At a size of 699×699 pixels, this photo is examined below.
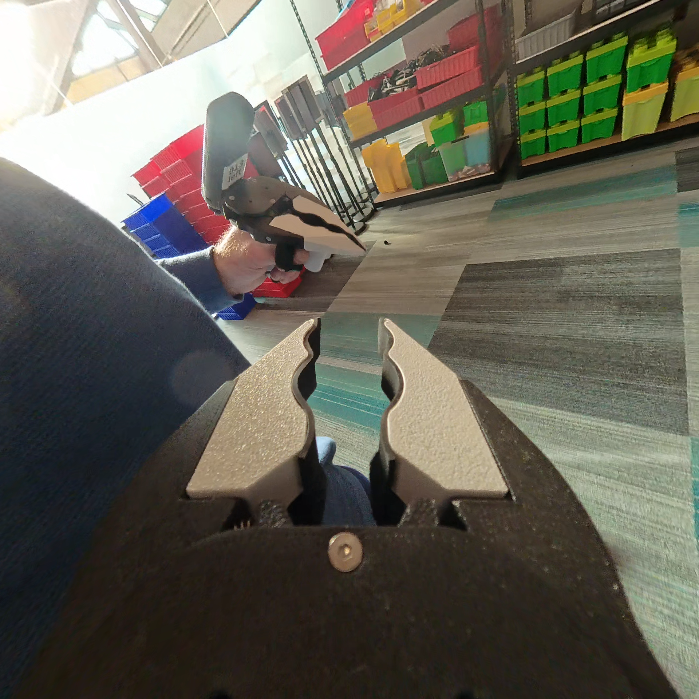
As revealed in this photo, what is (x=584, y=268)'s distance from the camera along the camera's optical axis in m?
1.429

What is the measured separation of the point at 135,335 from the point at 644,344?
1522 millimetres

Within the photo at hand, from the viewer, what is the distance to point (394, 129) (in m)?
2.371

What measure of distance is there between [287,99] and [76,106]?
1695 millimetres

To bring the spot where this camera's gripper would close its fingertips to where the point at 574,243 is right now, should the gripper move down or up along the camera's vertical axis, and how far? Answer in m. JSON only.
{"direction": "up", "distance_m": 0.555}

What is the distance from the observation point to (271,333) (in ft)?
7.808

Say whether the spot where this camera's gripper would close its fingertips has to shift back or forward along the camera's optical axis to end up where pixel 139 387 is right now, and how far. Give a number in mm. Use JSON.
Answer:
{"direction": "forward", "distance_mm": 21}

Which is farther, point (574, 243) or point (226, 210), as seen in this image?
point (574, 243)

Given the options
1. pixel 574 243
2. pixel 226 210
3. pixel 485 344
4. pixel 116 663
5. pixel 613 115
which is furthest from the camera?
pixel 613 115

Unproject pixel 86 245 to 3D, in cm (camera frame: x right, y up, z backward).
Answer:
(-15.6, 6.2, -17.4)

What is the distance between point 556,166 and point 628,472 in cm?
221.3

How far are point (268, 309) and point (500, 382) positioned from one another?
6.759 ft

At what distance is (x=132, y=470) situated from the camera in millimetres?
162

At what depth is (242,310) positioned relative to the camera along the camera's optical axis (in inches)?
109.29

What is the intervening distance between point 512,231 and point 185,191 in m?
2.288

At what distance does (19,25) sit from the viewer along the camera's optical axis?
2.151 meters

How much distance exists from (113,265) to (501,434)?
0.742ft

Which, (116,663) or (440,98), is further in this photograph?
(440,98)

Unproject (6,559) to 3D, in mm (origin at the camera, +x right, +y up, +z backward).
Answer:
(-137, -84, -117)

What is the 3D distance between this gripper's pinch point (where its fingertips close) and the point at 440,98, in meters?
2.662

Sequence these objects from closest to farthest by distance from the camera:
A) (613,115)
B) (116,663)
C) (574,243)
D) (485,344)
(116,663)
(485,344)
(574,243)
(613,115)

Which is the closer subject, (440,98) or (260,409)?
(260,409)

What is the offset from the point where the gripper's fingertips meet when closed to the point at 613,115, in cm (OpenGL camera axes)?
(163.3, 143.4, -166.2)

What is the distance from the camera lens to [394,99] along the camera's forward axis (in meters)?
2.193

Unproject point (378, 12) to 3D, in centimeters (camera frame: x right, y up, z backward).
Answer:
(19.3, 222.3, -193.5)

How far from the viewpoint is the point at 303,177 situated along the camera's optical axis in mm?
3151

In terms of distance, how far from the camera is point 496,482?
0.065 metres
